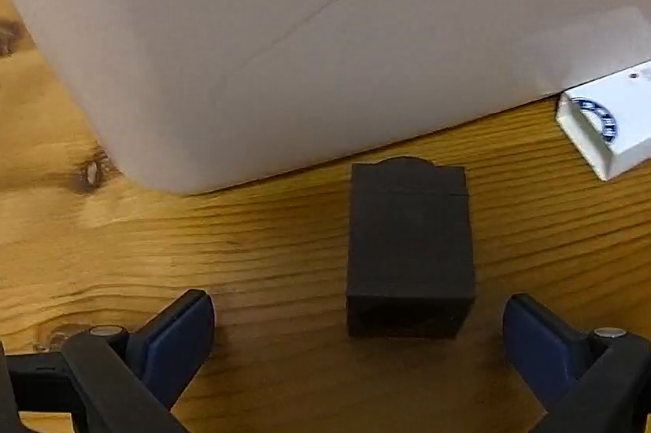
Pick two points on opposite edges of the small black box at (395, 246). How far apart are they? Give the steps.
Real span: about 3.0 cm
Endpoints: (348, 246), (473, 248)
Span in the image = sqrt((473 - 348)^2 + (248 - 246)^2) = 125 px
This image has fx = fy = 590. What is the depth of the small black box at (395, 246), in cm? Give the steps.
Distance = focal length * real span / span in the image = 590 * 3.0 / 125 = 14.2 cm
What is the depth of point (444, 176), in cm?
15.0
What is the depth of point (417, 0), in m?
0.130
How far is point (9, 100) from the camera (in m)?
0.207
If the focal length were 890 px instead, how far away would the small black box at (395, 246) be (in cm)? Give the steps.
Distance = focal length * real span / span in the image = 890 * 3.0 / 125 = 21.4 cm
